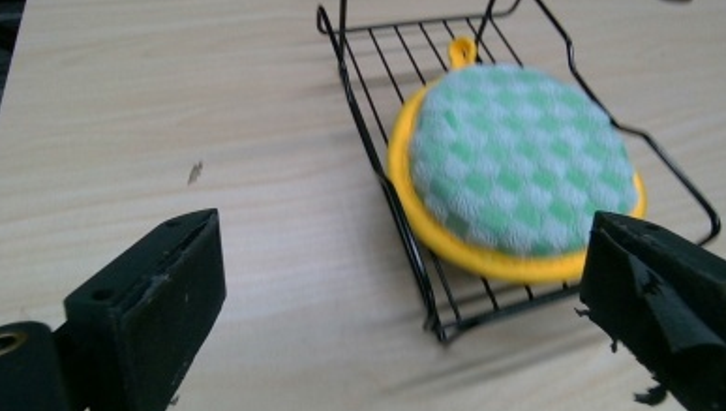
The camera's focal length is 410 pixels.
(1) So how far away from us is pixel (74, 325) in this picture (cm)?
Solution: Pixel (74, 325) sits about 5.9 cm away.
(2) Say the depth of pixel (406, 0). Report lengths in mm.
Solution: It's about 336 mm away.
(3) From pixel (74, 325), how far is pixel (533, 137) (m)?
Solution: Approximately 0.181 m.
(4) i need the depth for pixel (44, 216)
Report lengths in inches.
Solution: About 8.4 in from the camera.
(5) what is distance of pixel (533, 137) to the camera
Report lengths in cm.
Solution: Depth: 18.5 cm.
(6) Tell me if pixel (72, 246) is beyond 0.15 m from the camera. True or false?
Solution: True.
